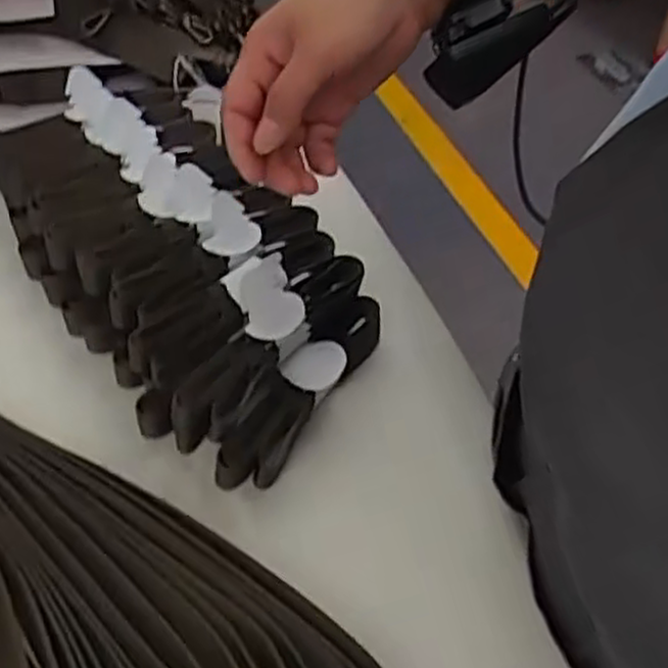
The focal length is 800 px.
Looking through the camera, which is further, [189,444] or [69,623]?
[189,444]

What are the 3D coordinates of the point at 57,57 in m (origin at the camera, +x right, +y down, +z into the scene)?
(-0.297, -0.297, 0.850)

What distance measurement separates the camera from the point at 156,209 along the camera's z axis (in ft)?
2.236

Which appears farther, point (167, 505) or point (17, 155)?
point (17, 155)

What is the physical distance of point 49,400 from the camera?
64.7 cm

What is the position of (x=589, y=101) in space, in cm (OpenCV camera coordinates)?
(19.8, -18.1, 63.9)

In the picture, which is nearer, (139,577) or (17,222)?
(139,577)

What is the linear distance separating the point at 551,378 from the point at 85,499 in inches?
14.82

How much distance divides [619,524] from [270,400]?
34.6 cm

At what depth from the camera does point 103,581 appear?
53.9 cm

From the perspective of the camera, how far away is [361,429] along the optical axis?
664mm

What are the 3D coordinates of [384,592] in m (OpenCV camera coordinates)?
(0.035, 0.182, 0.565)

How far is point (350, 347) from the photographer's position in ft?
2.140

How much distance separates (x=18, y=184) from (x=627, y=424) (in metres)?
0.609

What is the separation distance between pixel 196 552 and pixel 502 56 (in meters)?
0.365

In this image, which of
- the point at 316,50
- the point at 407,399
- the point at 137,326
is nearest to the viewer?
the point at 316,50

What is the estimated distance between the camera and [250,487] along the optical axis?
599 mm

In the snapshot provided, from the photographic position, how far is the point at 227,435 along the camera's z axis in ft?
1.912

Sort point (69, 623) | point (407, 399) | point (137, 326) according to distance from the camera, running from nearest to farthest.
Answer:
point (69, 623) → point (137, 326) → point (407, 399)

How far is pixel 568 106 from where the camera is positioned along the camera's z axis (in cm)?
63.9

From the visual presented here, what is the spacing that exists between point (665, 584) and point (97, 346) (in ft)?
1.686

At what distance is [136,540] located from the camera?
548 mm

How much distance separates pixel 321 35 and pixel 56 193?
36.1 cm
